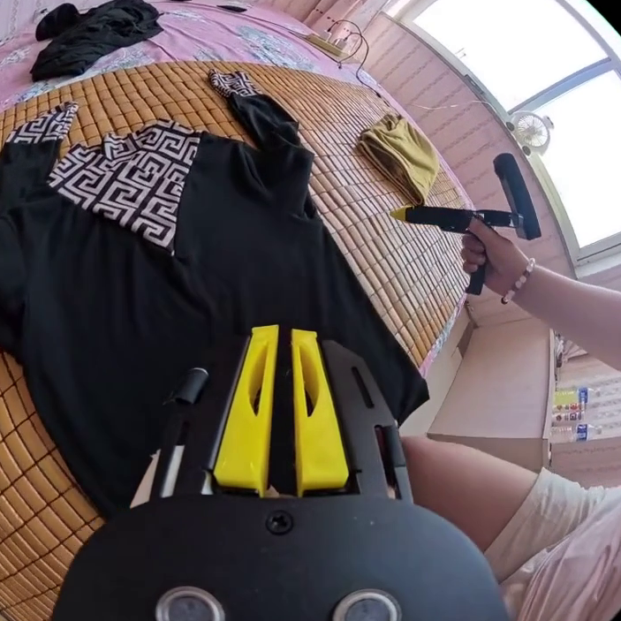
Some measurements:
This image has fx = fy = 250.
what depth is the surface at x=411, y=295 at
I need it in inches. 21.9 inches
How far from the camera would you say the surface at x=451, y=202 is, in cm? 95.5 centimetres
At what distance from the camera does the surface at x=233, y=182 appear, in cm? 38.5 centimetres
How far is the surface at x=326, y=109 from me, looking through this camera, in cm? 65.4 centimetres
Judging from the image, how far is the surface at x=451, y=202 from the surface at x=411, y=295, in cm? 71.4 centimetres
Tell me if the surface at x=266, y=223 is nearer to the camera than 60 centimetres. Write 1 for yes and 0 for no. 1
